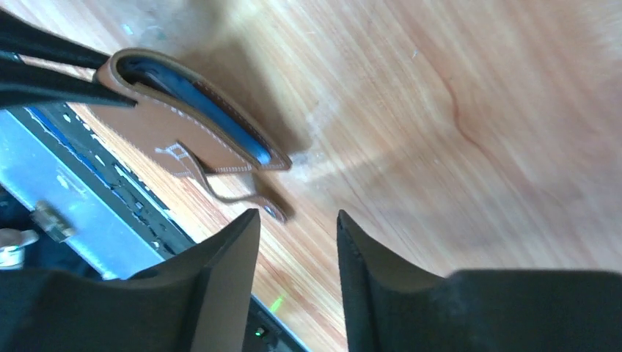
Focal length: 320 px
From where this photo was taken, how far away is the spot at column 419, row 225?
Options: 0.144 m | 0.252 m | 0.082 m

0.144 m

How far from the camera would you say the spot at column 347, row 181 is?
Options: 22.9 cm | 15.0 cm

15.0 cm

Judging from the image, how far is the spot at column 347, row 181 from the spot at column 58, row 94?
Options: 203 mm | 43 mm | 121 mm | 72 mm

121 mm

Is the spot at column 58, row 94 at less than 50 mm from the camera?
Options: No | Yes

No

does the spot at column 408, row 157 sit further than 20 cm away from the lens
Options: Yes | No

No

